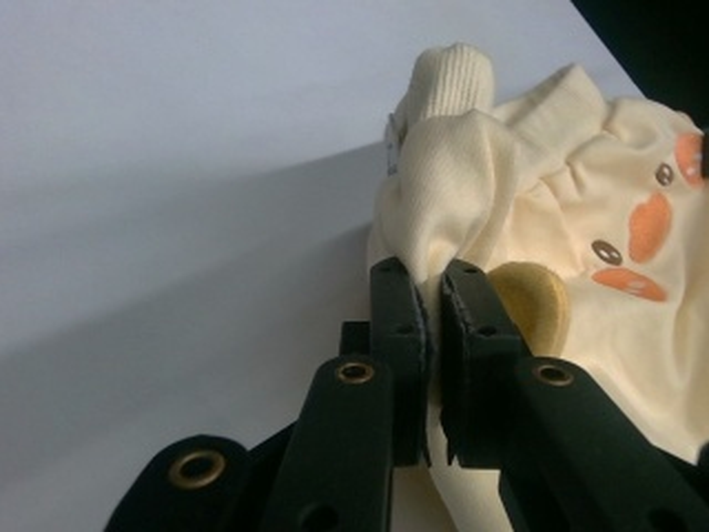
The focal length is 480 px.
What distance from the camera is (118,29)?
0.205 meters

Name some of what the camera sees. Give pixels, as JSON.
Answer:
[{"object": "ribbed cuff", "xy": [448, 76]}]

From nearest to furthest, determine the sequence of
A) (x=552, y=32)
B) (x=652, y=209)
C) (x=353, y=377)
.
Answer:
(x=353, y=377) < (x=652, y=209) < (x=552, y=32)

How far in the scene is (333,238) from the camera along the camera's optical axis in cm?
21.0

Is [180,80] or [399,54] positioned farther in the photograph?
[399,54]

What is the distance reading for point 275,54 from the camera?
9.66 inches

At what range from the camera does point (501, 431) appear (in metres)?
0.076

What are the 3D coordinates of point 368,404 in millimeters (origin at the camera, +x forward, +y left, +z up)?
(64, -2, -19)

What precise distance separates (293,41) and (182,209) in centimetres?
12.6

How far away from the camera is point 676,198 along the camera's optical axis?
232 millimetres

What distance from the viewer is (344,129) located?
0.245 meters

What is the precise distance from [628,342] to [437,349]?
0.504 feet

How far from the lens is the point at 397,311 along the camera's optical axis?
0.281 feet

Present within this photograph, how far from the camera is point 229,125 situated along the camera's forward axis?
0.211 meters

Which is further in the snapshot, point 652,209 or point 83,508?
point 652,209

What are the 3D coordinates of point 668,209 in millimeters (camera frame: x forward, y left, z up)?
(229, -156, 28)

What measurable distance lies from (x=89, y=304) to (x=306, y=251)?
80 mm

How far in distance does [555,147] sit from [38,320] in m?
0.199
